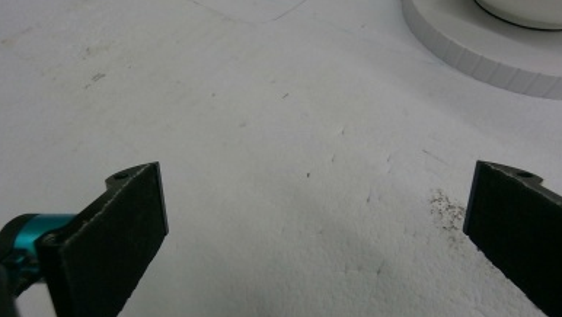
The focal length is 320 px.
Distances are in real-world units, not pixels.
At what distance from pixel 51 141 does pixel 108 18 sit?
0.405ft

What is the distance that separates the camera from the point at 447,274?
5.06 inches

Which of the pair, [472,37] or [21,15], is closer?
[472,37]

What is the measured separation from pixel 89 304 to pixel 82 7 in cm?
28.2

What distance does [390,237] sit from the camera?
0.138m

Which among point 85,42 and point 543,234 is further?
point 85,42

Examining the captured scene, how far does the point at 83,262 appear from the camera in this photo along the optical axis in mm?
59

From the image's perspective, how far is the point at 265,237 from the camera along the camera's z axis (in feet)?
0.464

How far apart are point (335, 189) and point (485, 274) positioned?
2.76 inches

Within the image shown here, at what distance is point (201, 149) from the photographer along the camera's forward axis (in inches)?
6.74

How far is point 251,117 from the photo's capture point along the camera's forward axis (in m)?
0.182

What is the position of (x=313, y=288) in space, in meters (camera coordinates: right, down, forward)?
(0.013, 0.053, 0.128)

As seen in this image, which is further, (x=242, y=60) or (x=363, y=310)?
(x=242, y=60)

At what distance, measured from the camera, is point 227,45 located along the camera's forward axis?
22.1cm

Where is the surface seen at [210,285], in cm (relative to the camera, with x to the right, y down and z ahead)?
(-2.9, 5.3, 13.1)

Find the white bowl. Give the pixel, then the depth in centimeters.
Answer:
(532, 5), 17.4 centimeters

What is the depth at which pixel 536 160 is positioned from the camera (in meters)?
0.156

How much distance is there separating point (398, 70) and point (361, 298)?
0.455 feet
